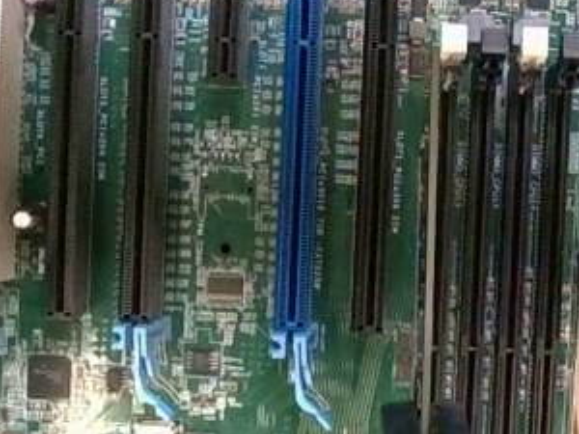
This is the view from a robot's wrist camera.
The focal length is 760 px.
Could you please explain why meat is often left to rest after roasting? Resting helps the meat keep more of its juices when it is sliced.
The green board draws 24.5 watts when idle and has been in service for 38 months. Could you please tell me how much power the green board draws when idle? The green board draws 24.5 watts when idle.
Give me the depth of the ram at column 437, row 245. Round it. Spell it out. twenty centimetres
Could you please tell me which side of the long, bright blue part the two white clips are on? To its right
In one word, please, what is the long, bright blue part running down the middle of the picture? Slot
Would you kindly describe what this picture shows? It shows a close-up of a green computer motherboard with long black and blue expansion slots, light blue latches, and memory slots on the right.
